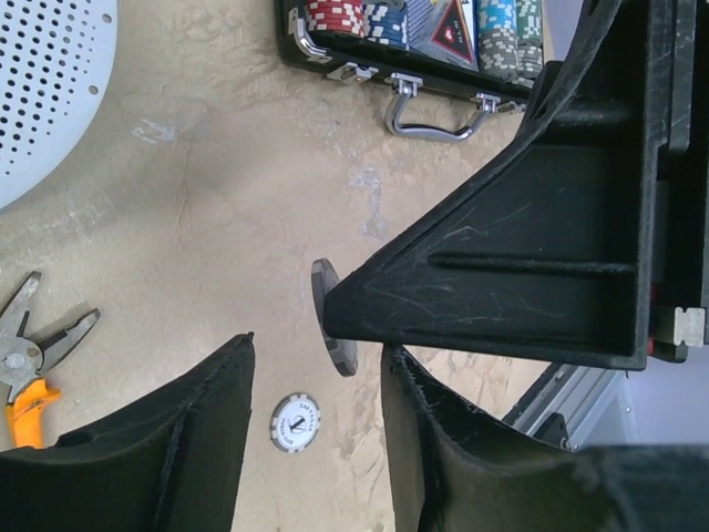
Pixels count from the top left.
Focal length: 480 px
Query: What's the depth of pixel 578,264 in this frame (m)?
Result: 0.12
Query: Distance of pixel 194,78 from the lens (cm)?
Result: 28
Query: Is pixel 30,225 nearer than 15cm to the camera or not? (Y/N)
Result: N
